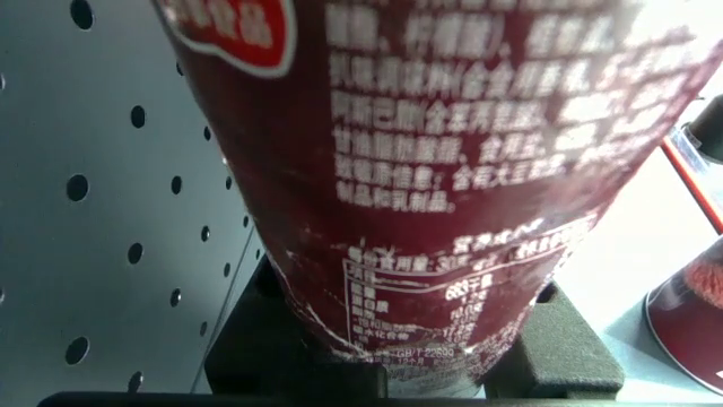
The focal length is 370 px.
Between point 616,341 and point 669,182, which is further from where the shot was taken? Answer in a sentence.
=> It would be point 669,182.
I want the one farther from the camera, point 676,218 or point 636,384. Answer in a sentence.
=> Point 676,218 is more distant.
How far is point 695,332 from point 616,341? Answer in millimeters. Tell me briefly.
=> Straight line: 34 mm.
Determine whether point 691,215 or point 695,332 is closer to the camera. Answer in a sentence.
=> It looks like point 695,332 is nearer.
How far is point 664,206 from where the picture was taken? Answer in millimeters. Tell me briefly.
=> Close to 271 mm.
How far apart, point to point, are point 691,215 and point 676,218? Answer in millimeters. Tell me briefly.
=> Roughly 13 mm in a straight line.
